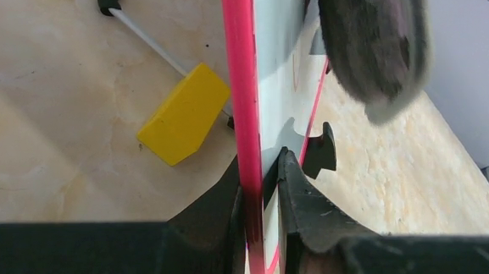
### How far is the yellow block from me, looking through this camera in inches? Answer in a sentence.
Its depth is about 7.2 inches.

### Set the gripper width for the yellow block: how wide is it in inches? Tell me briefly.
Something like 1.0 inches.

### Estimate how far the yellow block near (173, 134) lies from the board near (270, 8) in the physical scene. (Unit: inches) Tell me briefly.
Roughly 4.2 inches.

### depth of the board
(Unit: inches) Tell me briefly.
Close to 3.7 inches.

